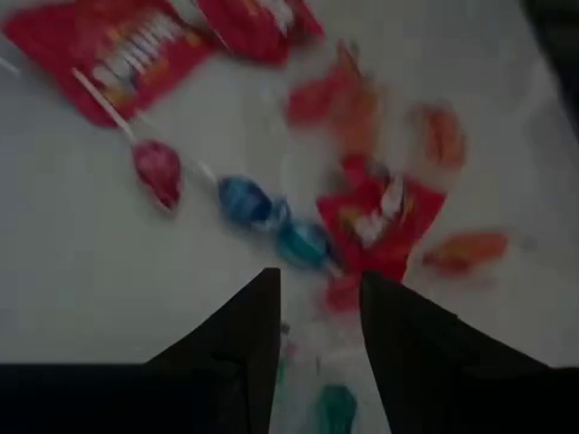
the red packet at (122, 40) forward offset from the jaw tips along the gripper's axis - 12 centimeters
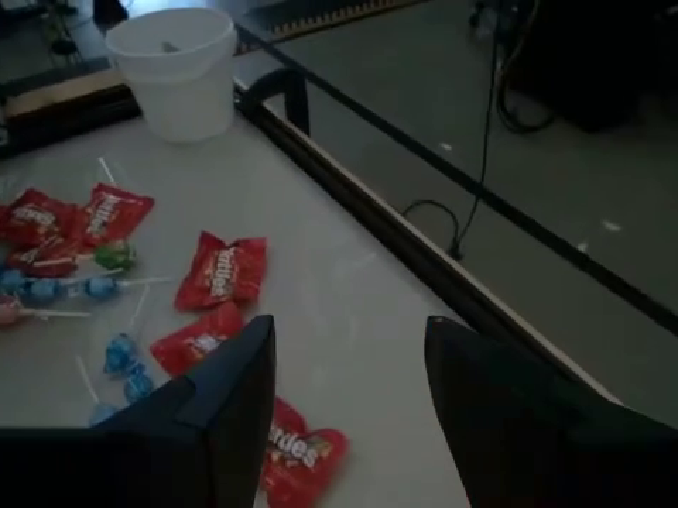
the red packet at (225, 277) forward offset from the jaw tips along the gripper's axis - 27 centimeters
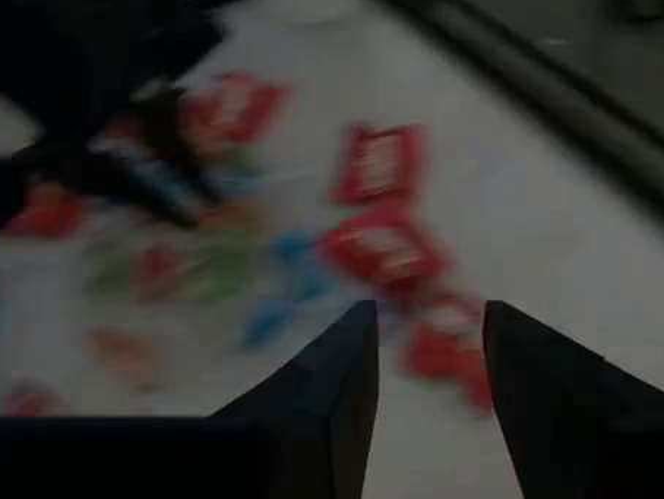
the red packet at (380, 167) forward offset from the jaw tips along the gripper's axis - 28 centimeters
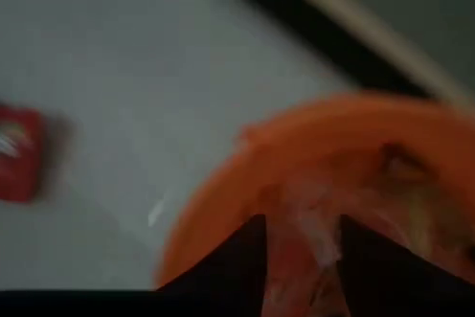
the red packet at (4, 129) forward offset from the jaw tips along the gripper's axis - 9 centimeters
